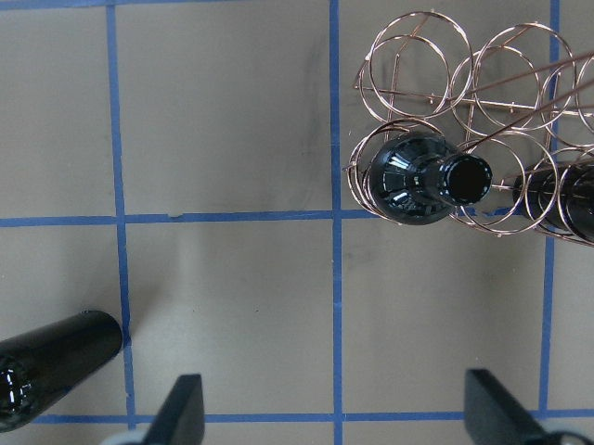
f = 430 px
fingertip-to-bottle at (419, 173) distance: 16.5 centimeters
